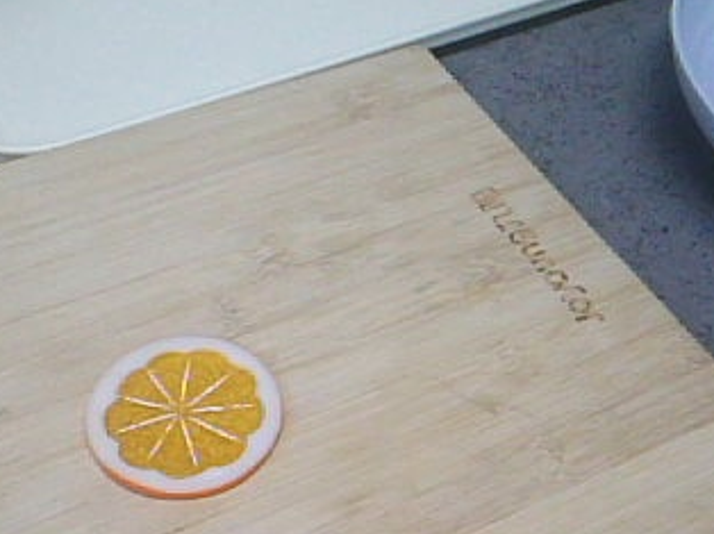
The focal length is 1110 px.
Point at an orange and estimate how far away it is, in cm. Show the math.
Location: (183, 416)
Opposite edges: (87, 416), (280, 416)
Apparent size = 280 − 87 = 193 px
Actual size ≈ 5.6 cm
Distance from the camera = focal length × actual size / apparent size = 1110 × 5.6 / 193 = 32.2 cm
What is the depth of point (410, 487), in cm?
32.0
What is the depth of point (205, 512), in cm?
31.2
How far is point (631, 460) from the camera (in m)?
0.326
